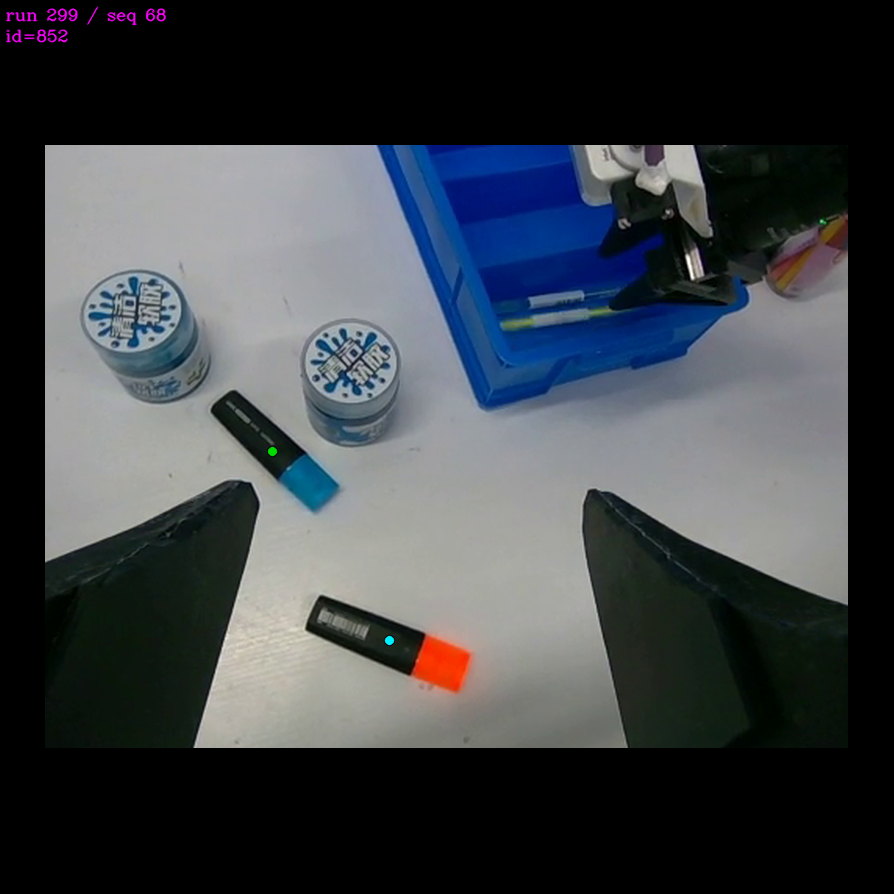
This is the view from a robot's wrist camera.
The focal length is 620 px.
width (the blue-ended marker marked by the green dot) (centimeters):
3
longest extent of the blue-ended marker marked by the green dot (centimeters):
10
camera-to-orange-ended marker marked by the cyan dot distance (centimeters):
38
